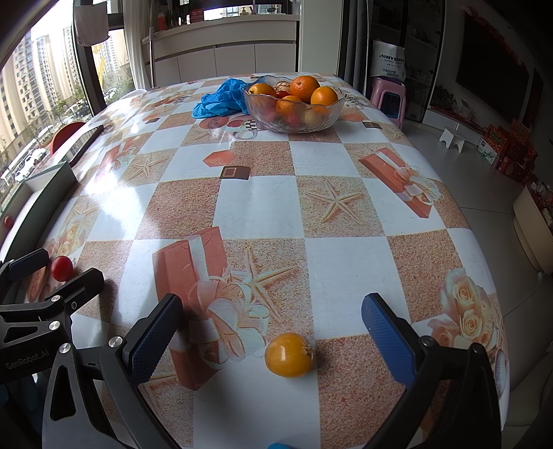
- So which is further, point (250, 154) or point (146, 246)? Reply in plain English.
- Given point (250, 154) and point (146, 246), the farther one from the lens is point (250, 154).
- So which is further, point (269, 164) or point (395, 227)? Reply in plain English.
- Given point (269, 164) and point (395, 227), the farther one from the lens is point (269, 164).
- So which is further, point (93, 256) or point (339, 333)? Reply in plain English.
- Given point (93, 256) and point (339, 333), the farther one from the lens is point (93, 256).
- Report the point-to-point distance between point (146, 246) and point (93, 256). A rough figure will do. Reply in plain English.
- distance from point (146, 246) to point (93, 256) is roughly 59 mm
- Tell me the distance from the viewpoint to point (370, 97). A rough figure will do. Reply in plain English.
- The depth of point (370, 97) is 1235 mm.
